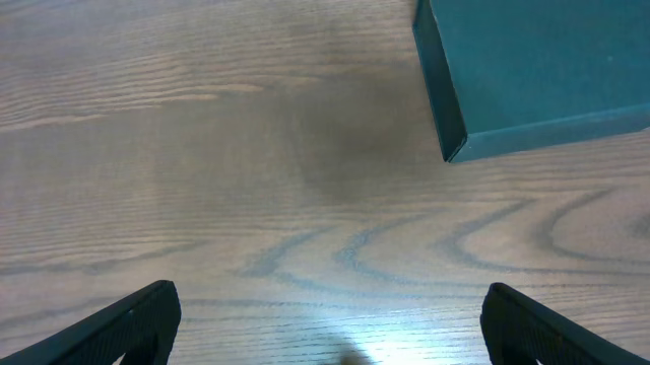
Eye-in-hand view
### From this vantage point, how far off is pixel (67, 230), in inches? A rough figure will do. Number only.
16

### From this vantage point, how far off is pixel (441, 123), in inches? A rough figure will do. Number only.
14

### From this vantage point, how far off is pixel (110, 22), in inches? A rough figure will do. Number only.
18

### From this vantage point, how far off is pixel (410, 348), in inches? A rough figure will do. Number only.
13

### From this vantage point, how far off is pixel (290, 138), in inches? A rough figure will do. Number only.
16

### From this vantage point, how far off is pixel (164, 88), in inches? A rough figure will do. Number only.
17

